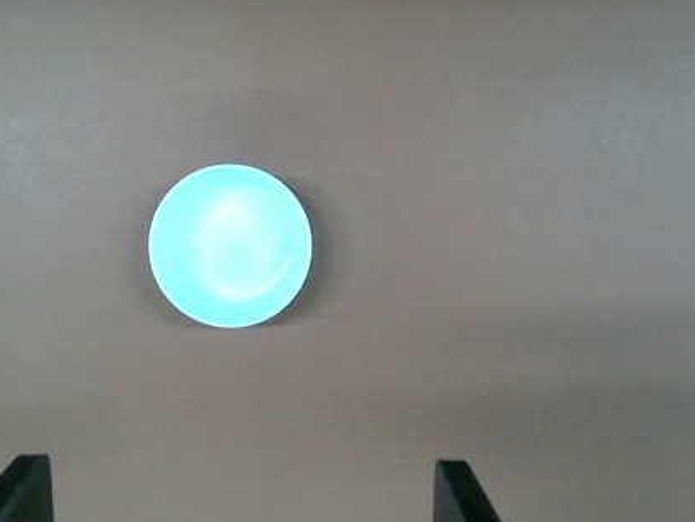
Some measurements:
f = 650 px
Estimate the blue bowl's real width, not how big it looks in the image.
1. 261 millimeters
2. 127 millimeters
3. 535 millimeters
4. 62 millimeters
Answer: 2
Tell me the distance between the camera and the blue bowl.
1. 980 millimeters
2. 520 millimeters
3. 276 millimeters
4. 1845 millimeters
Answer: 2
